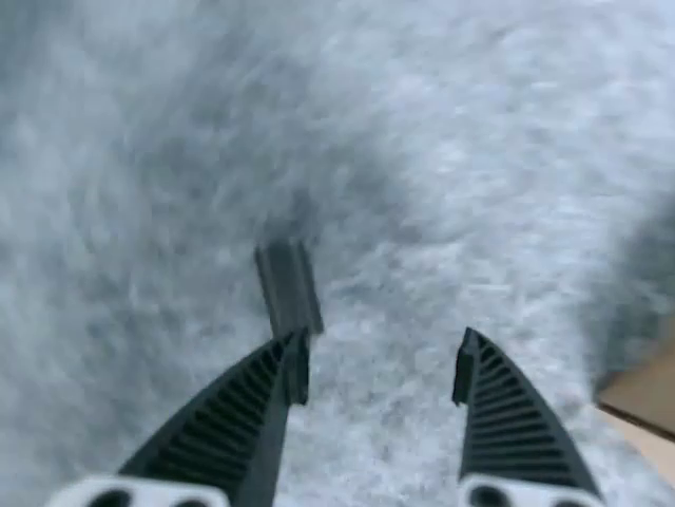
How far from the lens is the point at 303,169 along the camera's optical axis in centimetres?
17.4

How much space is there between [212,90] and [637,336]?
0.178 metres

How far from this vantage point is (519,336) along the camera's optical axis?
169mm

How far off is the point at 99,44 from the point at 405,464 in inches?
7.42

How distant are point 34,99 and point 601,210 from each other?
0.213 metres

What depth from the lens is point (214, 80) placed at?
0.177 meters

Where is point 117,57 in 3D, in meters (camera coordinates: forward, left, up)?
(0.178, 0.087, 0.073)

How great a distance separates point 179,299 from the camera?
0.554 feet

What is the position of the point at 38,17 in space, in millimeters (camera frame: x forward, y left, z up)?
(179, 118, 90)

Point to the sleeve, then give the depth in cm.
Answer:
(287, 283), 15.7 cm

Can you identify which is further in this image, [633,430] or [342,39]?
[342,39]

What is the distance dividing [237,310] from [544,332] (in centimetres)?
10.9

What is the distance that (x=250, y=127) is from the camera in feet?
0.576

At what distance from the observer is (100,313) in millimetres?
168

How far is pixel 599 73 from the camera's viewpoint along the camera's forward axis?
0.180 metres

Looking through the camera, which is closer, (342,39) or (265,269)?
(265,269)

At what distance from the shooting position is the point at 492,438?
3.57 inches
